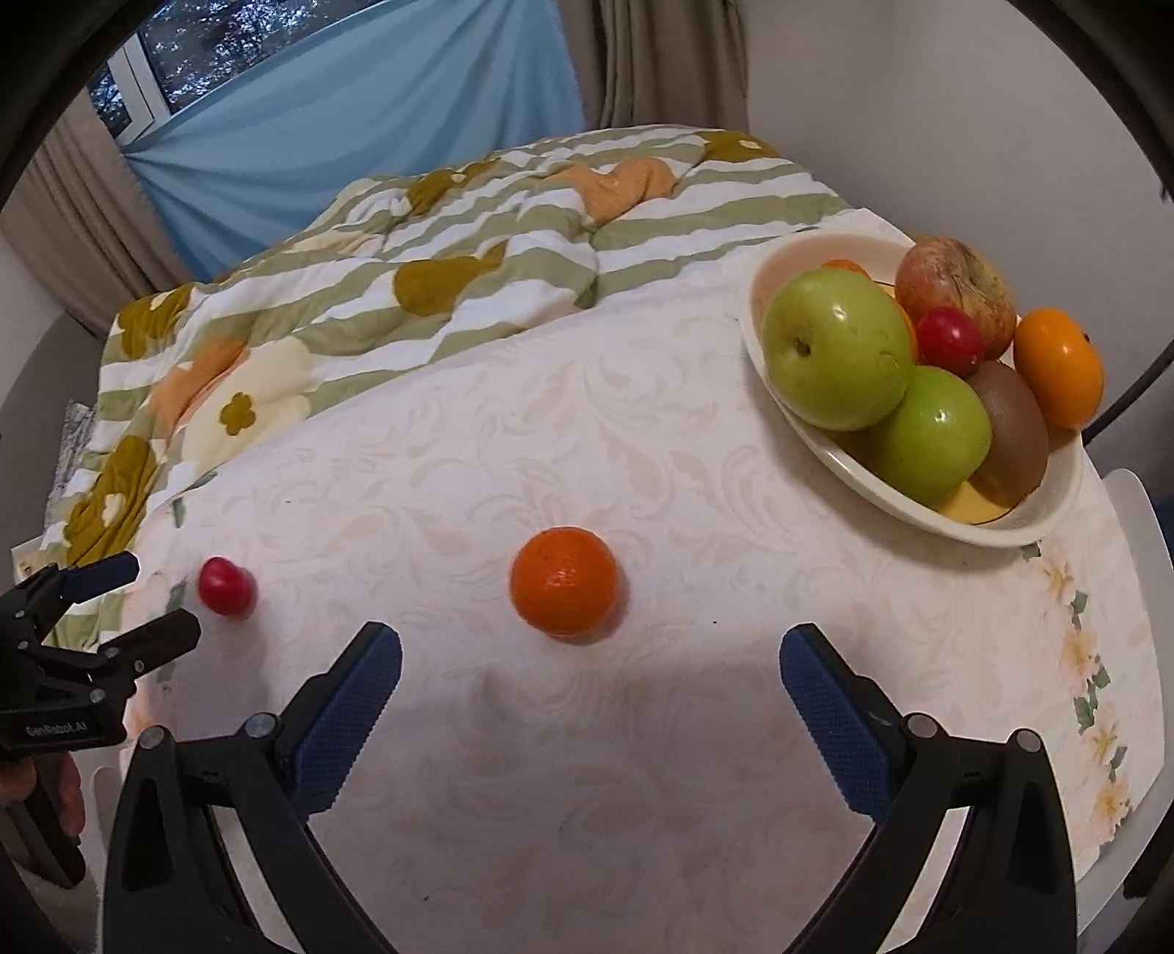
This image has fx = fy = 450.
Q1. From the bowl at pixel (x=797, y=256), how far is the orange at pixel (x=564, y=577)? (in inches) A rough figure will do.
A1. 8 inches

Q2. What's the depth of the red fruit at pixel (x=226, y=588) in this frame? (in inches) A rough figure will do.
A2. 7 inches

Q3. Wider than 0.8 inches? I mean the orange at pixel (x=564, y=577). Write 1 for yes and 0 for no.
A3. 1

